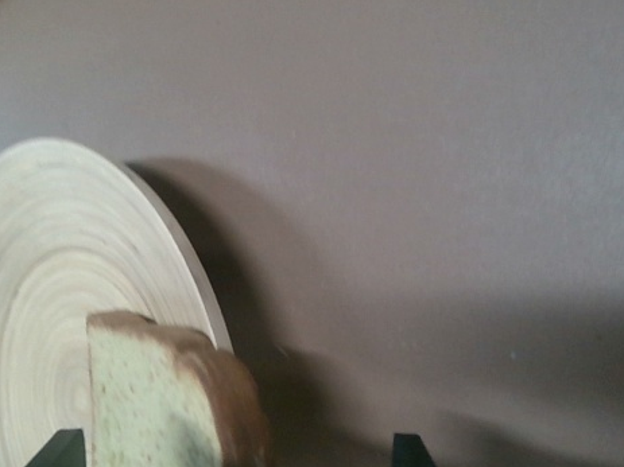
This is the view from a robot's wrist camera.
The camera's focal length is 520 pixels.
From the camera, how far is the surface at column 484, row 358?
7.3 in or so.
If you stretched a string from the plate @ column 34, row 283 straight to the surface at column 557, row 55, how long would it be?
About 12.0 in apart.
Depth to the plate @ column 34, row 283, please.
About 12.5 in.
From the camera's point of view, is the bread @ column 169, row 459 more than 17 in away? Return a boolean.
False
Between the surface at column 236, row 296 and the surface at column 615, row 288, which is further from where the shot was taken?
The surface at column 236, row 296, by depth.
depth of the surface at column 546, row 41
7.1 in.
